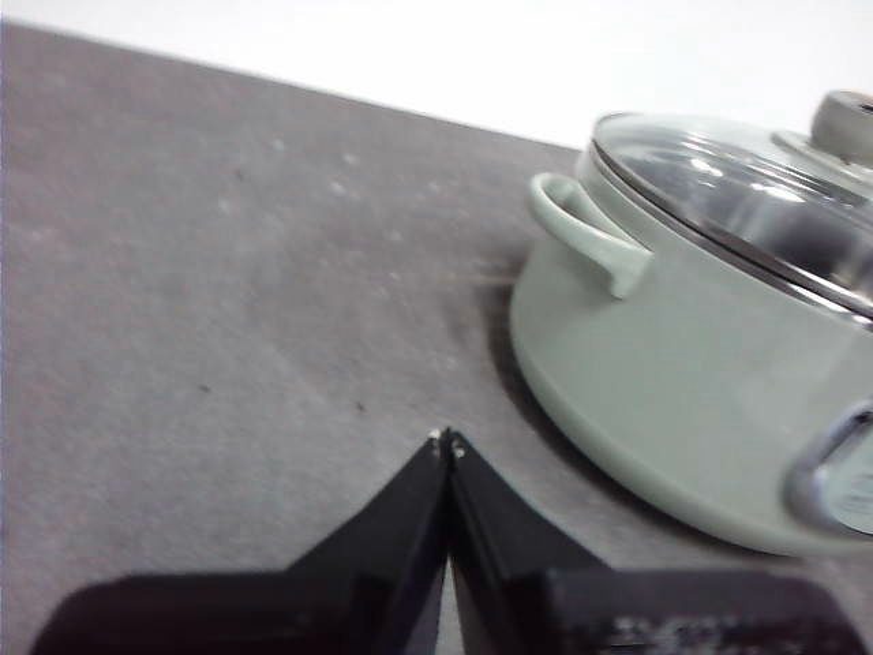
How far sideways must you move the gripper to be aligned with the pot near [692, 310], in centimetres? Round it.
10 cm to the right
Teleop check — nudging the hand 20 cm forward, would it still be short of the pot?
no
